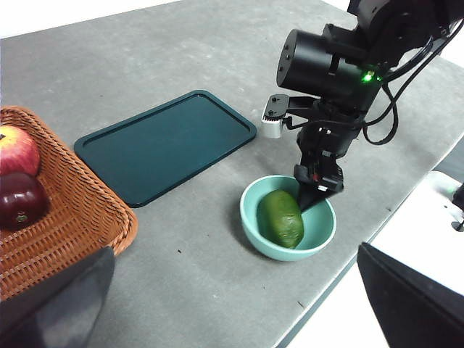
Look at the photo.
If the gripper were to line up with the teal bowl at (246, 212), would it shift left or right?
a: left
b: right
b
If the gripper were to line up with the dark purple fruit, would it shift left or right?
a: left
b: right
a
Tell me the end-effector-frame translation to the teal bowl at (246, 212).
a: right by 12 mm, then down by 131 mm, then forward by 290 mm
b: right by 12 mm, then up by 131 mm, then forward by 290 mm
a
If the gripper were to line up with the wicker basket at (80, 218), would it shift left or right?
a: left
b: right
a
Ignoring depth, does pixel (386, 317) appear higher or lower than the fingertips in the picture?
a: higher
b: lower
b
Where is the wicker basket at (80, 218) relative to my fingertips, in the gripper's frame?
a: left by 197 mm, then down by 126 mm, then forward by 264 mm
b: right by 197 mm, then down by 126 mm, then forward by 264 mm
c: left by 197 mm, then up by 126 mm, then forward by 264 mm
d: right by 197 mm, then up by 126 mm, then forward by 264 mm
a
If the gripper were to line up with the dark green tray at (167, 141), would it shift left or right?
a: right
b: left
b
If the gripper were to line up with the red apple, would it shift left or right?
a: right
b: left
b
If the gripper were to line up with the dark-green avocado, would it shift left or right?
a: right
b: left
a
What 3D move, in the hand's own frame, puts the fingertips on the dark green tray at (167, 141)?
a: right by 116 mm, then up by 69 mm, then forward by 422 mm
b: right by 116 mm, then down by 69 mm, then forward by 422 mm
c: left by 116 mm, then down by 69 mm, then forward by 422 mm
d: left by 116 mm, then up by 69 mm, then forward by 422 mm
c
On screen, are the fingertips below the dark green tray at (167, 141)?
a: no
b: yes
b
